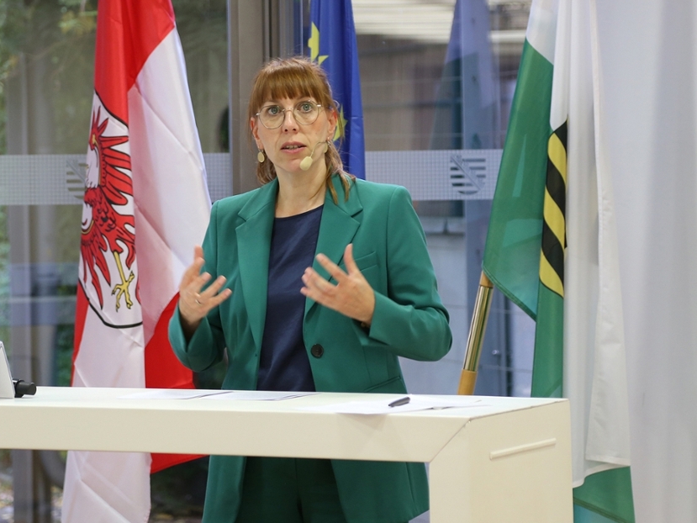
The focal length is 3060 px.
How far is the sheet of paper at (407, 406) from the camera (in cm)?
545.2
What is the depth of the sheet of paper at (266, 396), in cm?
558.7
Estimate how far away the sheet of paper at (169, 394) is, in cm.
559.9
